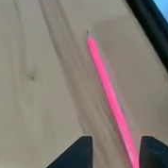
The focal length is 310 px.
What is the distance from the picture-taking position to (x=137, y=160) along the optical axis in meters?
0.24

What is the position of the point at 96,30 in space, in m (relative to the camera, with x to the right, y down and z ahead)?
(0.014, -0.058, 0.336)

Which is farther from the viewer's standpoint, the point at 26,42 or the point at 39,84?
the point at 26,42

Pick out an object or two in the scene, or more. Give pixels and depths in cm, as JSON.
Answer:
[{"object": "pencil", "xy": [112, 105], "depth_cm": 27.2}]

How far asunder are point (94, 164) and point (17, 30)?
177mm

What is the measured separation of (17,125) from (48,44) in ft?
0.32

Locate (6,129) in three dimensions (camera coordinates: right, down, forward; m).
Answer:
(-0.069, 0.041, 0.269)

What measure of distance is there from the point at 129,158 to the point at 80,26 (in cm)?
16.0

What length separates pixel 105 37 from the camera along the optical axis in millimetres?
329

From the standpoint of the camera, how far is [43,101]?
0.28 m

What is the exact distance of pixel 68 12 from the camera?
35.4 cm

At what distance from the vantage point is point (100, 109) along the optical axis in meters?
0.28

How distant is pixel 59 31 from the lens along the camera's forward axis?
33.7 cm

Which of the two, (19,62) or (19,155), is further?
(19,62)

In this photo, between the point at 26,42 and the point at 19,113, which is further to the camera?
the point at 26,42

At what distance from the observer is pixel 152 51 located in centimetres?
31.5

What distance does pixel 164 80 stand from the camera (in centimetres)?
29.2

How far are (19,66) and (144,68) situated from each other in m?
0.12
